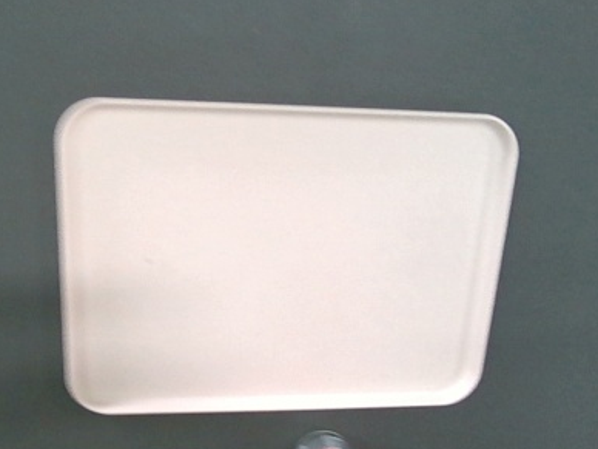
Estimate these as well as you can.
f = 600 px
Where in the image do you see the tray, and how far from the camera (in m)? (282, 256), 0.51 m
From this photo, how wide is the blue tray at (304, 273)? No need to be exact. I can't spot any blue tray.
